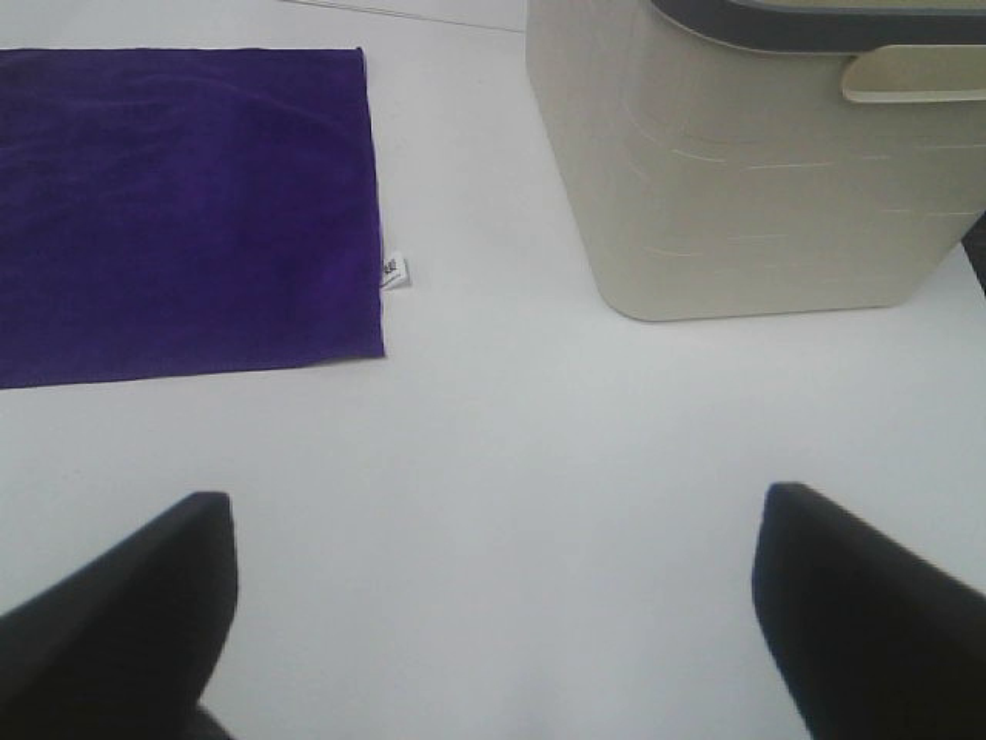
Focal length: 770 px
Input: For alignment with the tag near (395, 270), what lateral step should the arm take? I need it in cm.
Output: 5.3 left
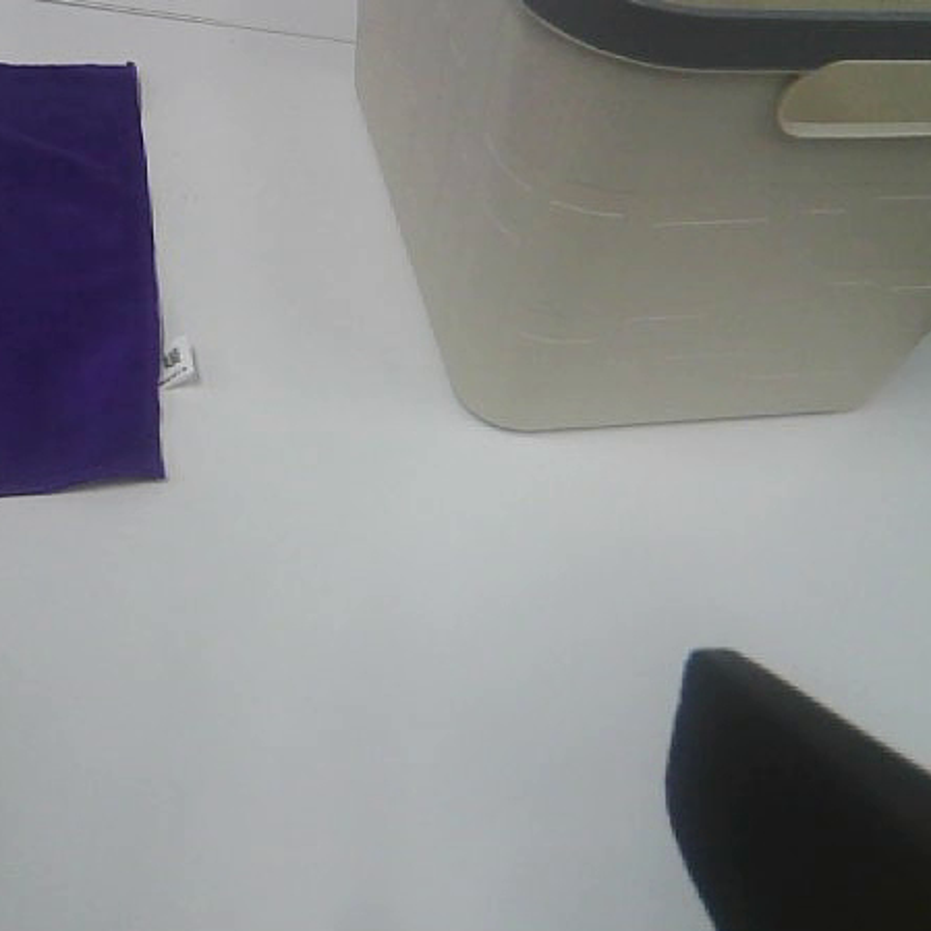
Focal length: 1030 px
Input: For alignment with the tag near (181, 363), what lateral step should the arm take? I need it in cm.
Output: 5.5 left
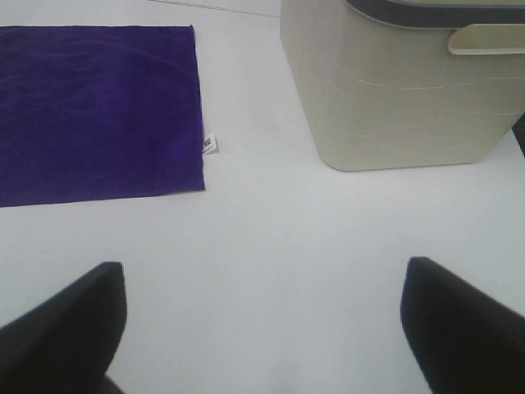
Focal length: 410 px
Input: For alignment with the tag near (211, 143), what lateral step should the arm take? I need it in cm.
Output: 5.2 left
